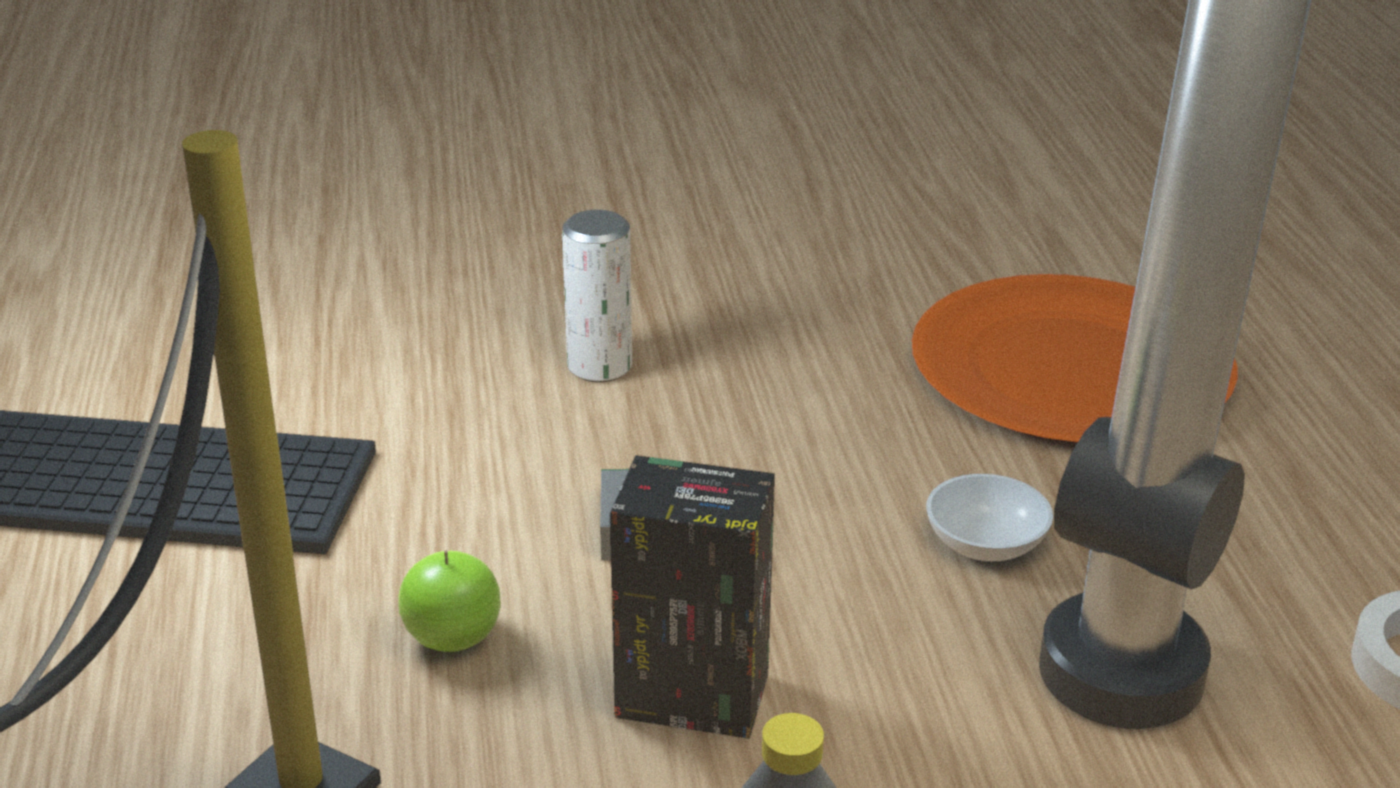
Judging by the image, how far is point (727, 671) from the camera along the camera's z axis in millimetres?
1191

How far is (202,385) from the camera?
0.978 m

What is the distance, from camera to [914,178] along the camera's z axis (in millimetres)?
1885

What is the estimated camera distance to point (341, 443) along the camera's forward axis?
4.799 feet

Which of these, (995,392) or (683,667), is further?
(995,392)

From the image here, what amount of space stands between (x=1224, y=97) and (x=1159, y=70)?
1113 mm

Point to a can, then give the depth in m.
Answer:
(597, 295), 1.521 m

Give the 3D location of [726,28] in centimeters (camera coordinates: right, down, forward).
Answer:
(3.0, -41.6, 220.5)

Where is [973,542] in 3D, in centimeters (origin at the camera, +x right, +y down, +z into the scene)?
(19.6, 10.6, 138.5)

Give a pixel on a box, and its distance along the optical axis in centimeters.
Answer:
[691,594], 116.4 centimeters

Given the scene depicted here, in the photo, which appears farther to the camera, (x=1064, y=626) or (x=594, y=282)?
(x=594, y=282)

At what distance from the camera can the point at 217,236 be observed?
0.952 meters

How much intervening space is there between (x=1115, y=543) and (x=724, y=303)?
1.905 feet

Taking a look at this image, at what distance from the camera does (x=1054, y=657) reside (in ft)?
4.058

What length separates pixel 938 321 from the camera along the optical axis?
1.627 m

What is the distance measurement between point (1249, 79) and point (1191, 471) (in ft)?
0.802

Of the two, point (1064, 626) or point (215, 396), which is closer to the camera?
point (1064, 626)

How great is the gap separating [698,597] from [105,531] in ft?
1.578

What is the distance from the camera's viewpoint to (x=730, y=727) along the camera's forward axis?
121.5cm
